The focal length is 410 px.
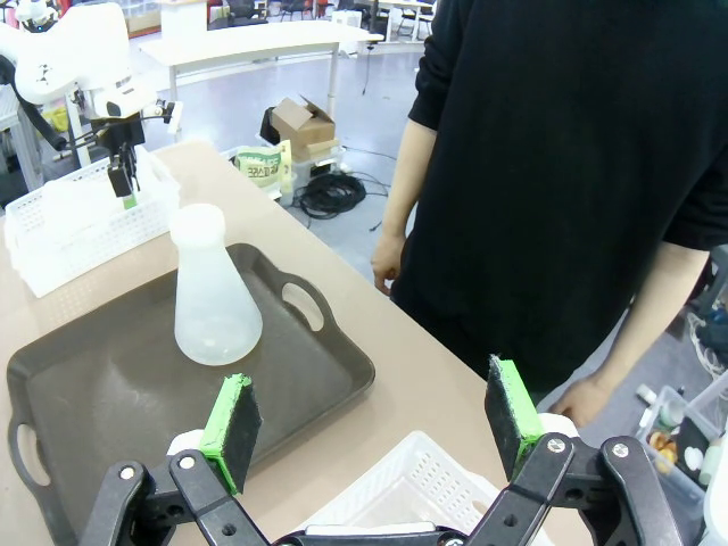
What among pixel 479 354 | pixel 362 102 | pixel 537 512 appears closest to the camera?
pixel 537 512

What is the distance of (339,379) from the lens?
1.475ft

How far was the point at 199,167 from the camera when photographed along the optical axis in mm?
747

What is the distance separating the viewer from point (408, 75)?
3981 mm

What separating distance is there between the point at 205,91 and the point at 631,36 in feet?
12.80

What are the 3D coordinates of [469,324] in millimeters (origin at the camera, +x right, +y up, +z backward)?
(144, -57, -555)

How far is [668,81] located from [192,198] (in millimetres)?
702

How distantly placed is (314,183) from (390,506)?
1.92m

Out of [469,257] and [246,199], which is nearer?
[469,257]

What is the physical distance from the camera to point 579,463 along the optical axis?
8.3cm

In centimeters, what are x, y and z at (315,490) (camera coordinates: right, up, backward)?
(-4.7, -19.8, -35.8)

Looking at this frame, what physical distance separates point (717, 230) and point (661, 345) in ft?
5.31

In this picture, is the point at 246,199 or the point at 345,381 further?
the point at 246,199

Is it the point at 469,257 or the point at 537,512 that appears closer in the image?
the point at 537,512

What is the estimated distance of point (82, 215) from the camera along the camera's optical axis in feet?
1.86

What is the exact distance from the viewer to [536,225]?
1.388ft

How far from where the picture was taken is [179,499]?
0.267 feet

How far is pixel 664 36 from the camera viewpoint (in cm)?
25.9

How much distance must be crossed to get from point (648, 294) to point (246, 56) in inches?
66.84

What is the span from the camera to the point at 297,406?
41.9 centimetres

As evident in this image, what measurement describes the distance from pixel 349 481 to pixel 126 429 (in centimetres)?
23.9

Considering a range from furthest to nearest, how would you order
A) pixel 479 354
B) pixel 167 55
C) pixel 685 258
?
1. pixel 167 55
2. pixel 479 354
3. pixel 685 258

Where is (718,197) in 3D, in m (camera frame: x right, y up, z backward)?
(0.374, 0.091, -0.314)
